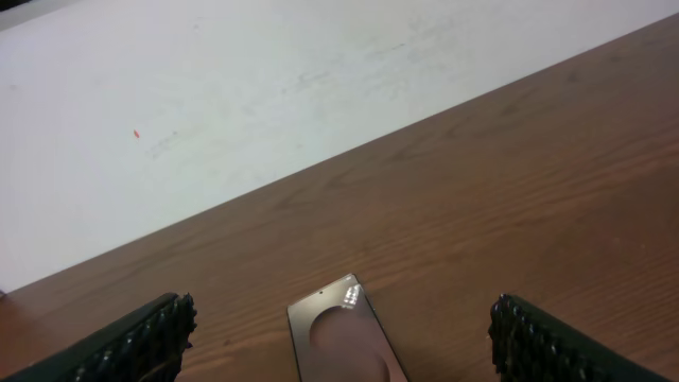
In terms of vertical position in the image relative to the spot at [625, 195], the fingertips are further down.
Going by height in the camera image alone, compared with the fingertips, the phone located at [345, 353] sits lower.
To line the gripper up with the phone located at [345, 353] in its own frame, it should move 0.1 in right and 6.7 in down.
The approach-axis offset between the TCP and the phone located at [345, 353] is 4.8 in.
